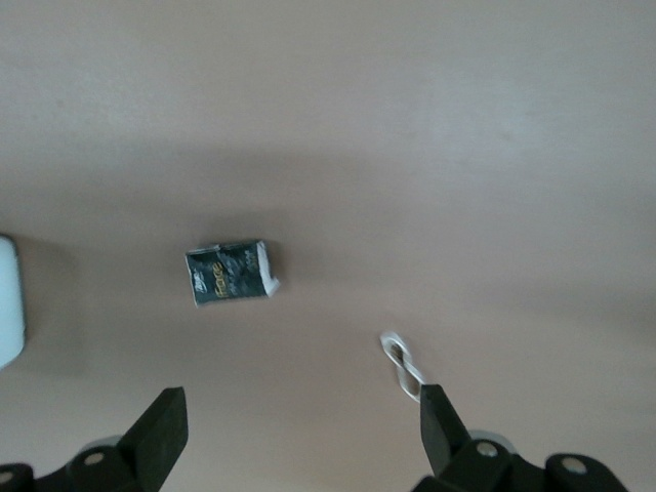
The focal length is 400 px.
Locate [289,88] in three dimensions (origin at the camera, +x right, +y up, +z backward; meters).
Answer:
(-0.037, 0.142, -0.354)

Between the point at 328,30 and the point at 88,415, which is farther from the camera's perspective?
the point at 88,415

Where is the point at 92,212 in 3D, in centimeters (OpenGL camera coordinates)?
(-24.1, 3.5, -39.9)

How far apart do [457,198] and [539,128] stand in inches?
3.56

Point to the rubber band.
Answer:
(402, 363)

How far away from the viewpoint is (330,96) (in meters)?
0.35

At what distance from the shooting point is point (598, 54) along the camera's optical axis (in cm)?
32.5

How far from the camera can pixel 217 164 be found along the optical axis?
378 mm

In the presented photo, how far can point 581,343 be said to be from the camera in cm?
39.2

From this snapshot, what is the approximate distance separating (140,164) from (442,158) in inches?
11.28

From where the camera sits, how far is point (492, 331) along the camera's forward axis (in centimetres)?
39.8

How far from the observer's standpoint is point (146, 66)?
0.36 meters

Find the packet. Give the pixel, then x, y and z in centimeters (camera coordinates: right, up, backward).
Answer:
(231, 271), at (-9.4, -2.2, -37.4)

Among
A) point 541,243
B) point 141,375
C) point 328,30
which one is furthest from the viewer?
point 141,375

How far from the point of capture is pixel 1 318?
1.322 ft

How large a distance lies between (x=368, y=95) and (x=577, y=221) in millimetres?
223

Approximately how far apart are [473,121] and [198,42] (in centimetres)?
25.3

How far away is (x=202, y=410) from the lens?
17.73 inches

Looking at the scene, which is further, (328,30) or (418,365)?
(418,365)
